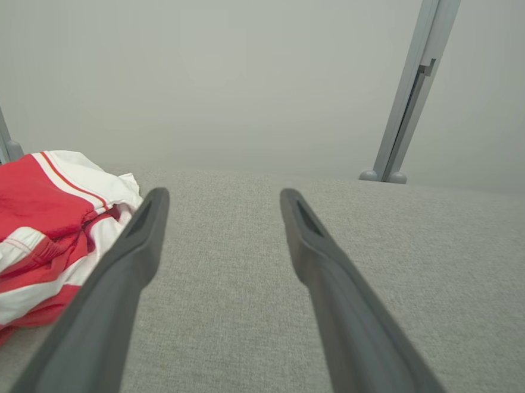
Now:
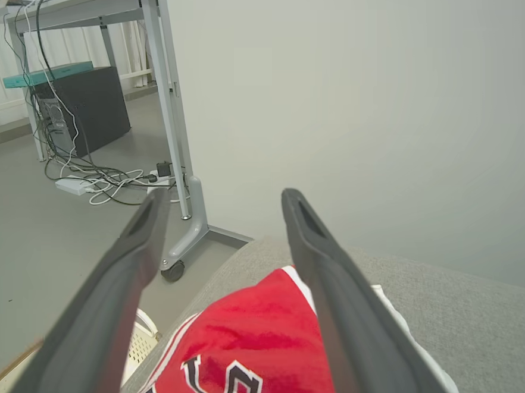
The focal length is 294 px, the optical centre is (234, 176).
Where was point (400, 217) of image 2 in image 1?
[199, 154]
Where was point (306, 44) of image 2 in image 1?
[100, 1]
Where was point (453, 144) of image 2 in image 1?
[223, 89]
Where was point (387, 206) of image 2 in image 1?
[189, 145]
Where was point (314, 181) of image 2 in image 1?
[129, 130]
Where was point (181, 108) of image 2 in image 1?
out of view
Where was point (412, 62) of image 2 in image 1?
[184, 21]
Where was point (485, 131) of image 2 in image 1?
[240, 77]
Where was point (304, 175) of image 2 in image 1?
[120, 126]
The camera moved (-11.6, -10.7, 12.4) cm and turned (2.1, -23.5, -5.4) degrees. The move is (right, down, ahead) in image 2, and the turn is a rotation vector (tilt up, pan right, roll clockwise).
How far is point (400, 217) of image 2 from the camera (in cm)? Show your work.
Same point in image 1: (199, 154)
Lens distortion: small
With the camera's turn undone = (199, 154) rotated by (-2.1, 23.5, 5.4) degrees = (324, 167)
Shift in x = 324 - 400 = -76 px
Pixels from centre = 324 - 234 = 90 px
Depth = (focal length * move right - pixels from centre * move ahead) / shift = (294 * (-11.6) - 90 * 12.4) / (-76) = (-3410.4 - 1116) / (-76) = -4526.4 / (-76) = 59.6 cm
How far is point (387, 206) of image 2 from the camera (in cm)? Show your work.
Same point in image 1: (189, 145)
Lens distortion: small
With the camera's turn undone = (189, 145) rotated by (-2.1, 23.5, 5.4) degrees = (314, 157)
Shift in x = 314 - 387 = -73 px
Pixels from centre = 314 - 234 = 80 px
Depth = (focal length * move right - pixels from centre * move ahead) / shift = (294 * (-11.6) - 80 * 12.4) / (-73) = (-3410.4 - 992) / (-73) = -4402.4 / (-73) = 60.3 cm
